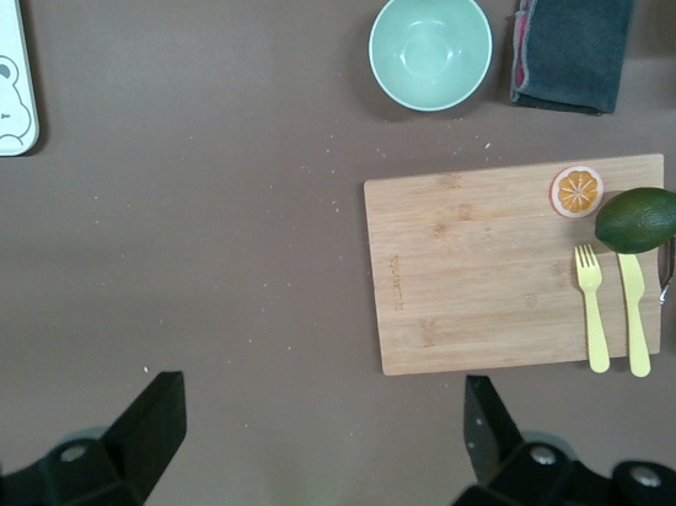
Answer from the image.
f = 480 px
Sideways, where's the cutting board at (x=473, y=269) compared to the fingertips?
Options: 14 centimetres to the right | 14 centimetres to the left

14 centimetres to the right

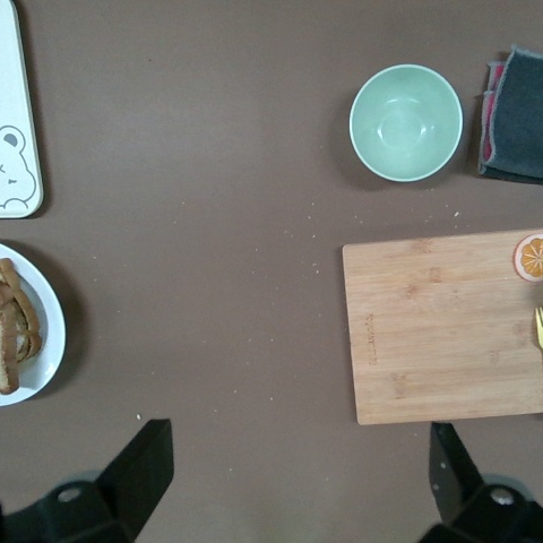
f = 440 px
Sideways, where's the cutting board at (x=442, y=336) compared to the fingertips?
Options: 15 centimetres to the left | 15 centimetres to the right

15 centimetres to the right

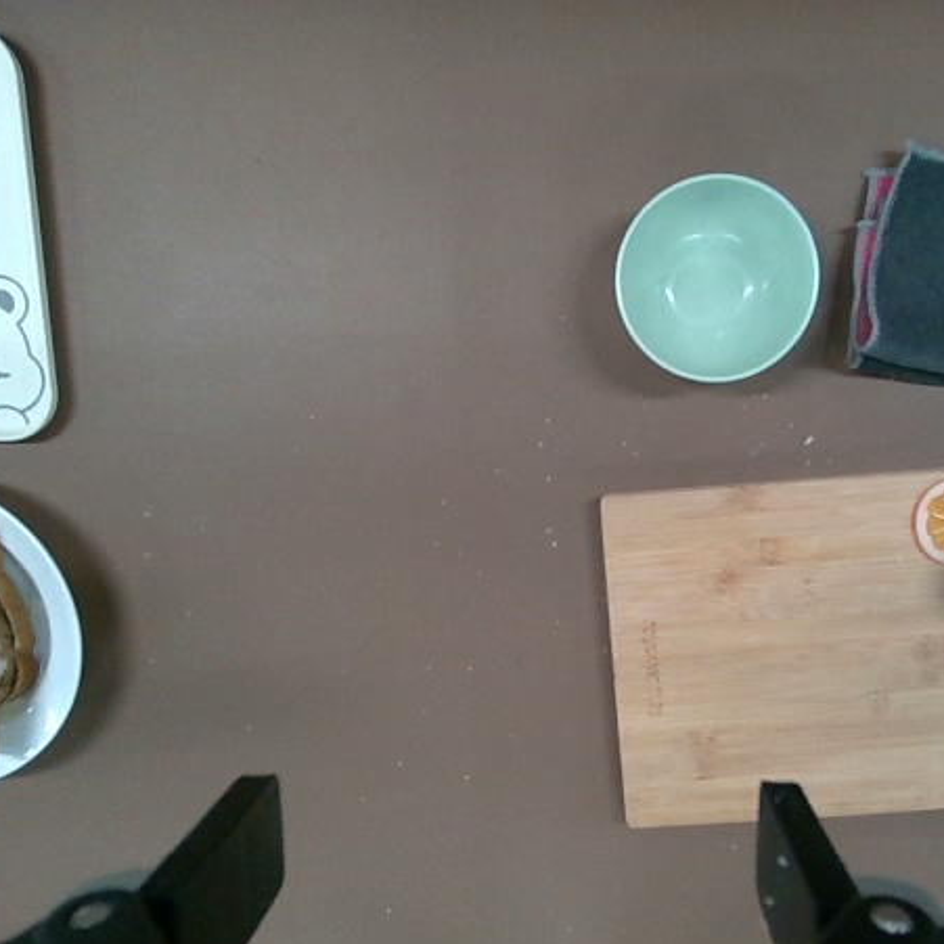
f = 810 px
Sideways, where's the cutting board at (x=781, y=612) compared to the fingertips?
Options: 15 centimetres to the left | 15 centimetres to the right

15 centimetres to the right

